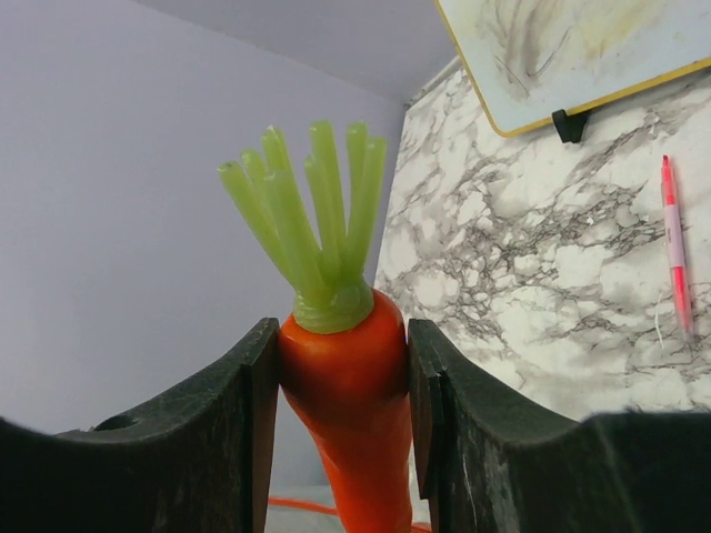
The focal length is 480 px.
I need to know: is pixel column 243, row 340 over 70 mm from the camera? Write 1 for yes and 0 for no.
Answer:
1
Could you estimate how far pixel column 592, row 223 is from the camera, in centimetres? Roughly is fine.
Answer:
42 cm.
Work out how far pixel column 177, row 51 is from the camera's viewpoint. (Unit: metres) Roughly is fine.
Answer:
0.80 m.
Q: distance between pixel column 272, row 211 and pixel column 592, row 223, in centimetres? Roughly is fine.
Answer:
38 cm.
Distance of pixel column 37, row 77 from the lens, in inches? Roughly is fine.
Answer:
28 in.
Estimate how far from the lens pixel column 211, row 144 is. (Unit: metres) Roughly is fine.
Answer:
0.80 m.
